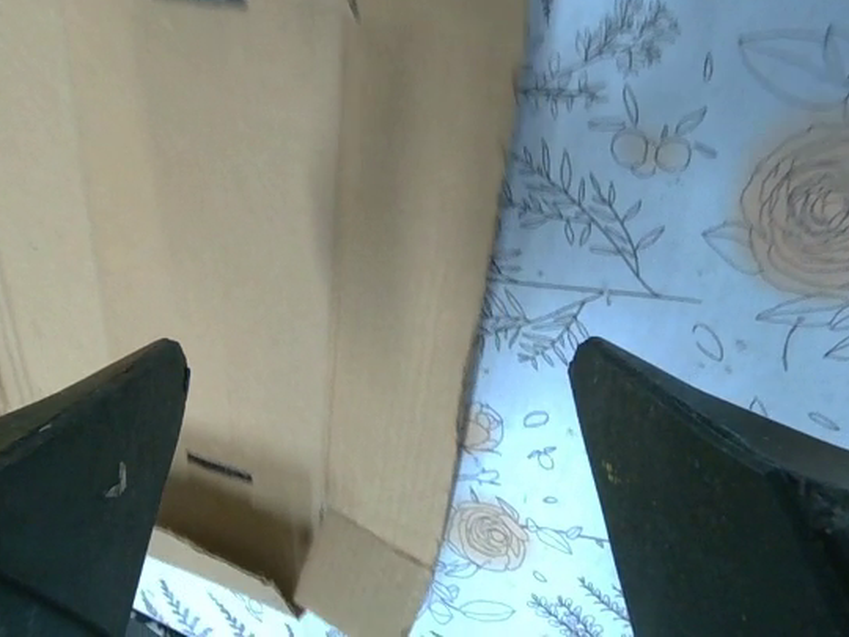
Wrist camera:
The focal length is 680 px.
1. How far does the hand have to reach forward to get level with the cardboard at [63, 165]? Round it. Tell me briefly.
0.08 m or so.
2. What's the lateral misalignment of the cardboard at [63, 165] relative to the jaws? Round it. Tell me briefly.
Just about 0.10 m to the left.
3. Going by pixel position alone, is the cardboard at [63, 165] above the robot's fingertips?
Yes.
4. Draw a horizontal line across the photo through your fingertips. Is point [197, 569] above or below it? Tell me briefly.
In the photo, point [197, 569] is below the fingertips.
